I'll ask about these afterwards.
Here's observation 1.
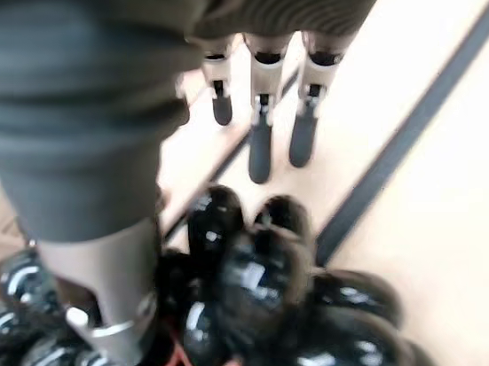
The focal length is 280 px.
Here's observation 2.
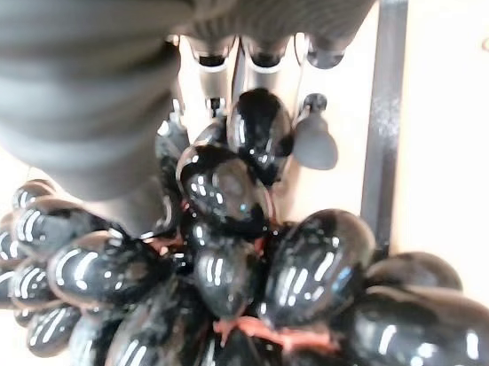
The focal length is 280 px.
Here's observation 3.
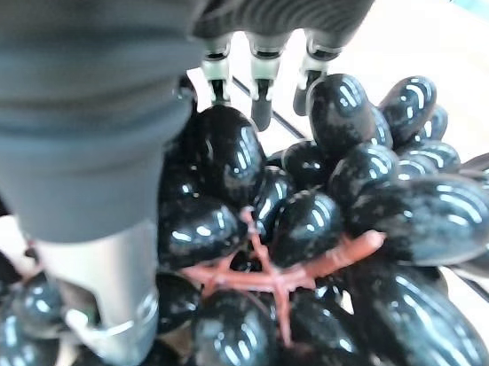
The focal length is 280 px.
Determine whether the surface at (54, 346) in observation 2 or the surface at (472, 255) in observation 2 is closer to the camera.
the surface at (54, 346) in observation 2
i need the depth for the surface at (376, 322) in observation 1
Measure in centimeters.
approximately 8.7 centimeters
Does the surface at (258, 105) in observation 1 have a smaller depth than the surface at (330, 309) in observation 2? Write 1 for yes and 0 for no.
0
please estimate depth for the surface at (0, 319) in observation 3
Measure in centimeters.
approximately 7.7 centimeters
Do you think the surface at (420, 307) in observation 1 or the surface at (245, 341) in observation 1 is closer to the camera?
the surface at (245, 341) in observation 1
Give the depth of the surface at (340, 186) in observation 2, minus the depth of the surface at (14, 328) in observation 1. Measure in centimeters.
9.7 centimeters
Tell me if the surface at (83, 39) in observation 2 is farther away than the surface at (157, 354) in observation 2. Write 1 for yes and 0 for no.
0
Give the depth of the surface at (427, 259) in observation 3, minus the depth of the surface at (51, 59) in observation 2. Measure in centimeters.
3.6 centimeters
